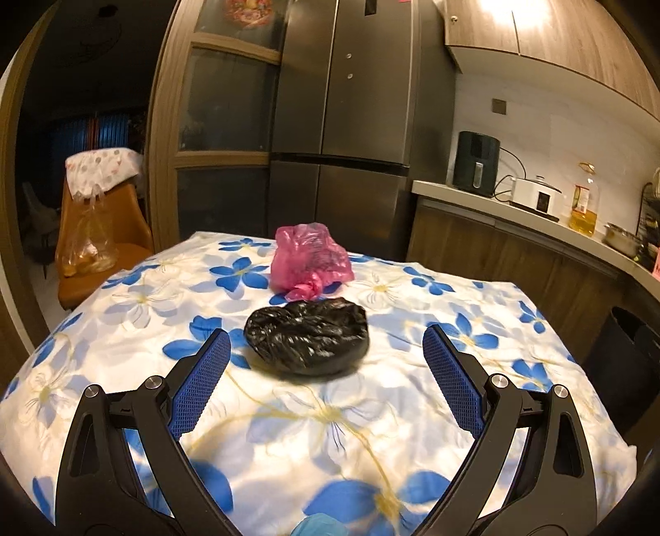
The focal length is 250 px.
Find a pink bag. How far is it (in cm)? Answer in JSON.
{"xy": [308, 261], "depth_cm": 31.1}
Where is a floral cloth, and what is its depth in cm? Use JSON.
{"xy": [365, 449], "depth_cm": 14.1}
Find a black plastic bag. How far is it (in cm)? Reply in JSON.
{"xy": [305, 337], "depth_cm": 19.4}
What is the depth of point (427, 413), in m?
0.172
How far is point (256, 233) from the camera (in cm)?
137.3
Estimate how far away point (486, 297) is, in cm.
41.6
